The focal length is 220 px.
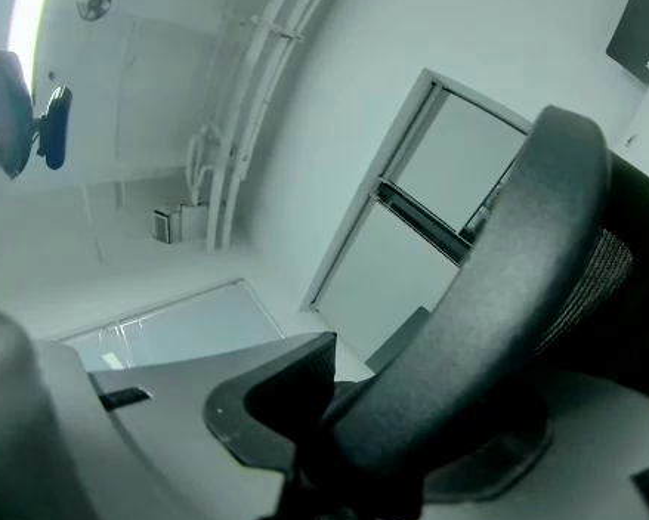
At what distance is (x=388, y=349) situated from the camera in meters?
1.459

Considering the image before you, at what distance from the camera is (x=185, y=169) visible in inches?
86.57

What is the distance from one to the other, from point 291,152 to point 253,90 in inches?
22.22

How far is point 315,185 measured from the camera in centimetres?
158.8

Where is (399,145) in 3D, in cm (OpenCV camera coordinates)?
(44.3, -70.6, 120.6)

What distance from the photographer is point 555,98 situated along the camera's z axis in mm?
462

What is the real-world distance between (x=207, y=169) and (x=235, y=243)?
0.912 meters

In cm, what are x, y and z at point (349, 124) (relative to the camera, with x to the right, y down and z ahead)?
(12.7, -84.3, 124.7)

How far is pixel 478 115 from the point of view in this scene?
85.2cm

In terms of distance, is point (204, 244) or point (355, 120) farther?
point (204, 244)

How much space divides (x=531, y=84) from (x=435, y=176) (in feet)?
2.318

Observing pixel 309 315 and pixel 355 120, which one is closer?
pixel 355 120

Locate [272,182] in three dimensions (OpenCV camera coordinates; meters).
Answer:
(-0.480, -0.678, 1.959)

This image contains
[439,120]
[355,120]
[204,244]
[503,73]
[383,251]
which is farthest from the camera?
[204,244]

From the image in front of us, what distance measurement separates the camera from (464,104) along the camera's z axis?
87.9cm

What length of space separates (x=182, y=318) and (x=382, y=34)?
248.4 centimetres

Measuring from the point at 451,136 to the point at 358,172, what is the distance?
59.9 centimetres

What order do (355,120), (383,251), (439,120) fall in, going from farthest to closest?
1. (383,251)
2. (355,120)
3. (439,120)

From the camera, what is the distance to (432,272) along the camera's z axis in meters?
1.273

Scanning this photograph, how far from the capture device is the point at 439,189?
44.80 inches

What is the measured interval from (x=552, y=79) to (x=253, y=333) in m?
2.537

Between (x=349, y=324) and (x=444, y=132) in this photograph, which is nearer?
(x=444, y=132)

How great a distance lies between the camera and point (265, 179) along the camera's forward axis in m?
2.038
